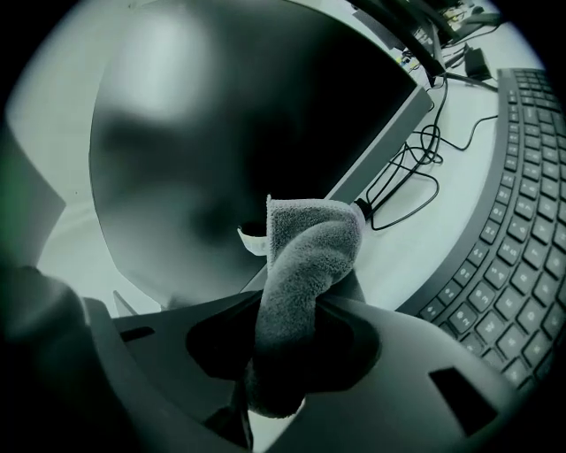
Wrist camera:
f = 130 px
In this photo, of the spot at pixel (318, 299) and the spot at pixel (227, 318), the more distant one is the spot at pixel (318, 299).
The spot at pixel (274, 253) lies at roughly 10 centimeters from the camera.
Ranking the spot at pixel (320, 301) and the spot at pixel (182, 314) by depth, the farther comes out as the spot at pixel (320, 301).
